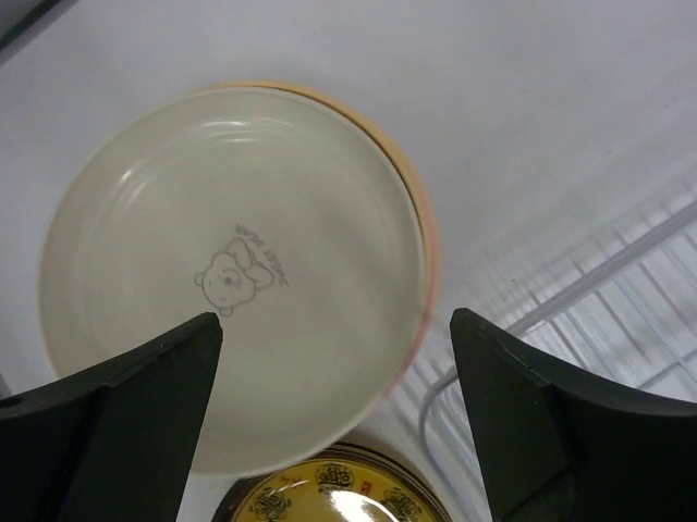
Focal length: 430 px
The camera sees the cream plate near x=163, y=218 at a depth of twenty-six centimetres.
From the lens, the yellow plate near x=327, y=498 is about twenty-four centimetres away.
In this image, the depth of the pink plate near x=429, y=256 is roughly twenty-three centimetres.
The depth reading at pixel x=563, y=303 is twenty-four centimetres.
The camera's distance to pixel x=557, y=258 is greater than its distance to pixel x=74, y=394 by seventeen centimetres.
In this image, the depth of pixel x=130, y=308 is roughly twenty-five centimetres.
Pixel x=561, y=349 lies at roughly twenty-four centimetres from the camera.
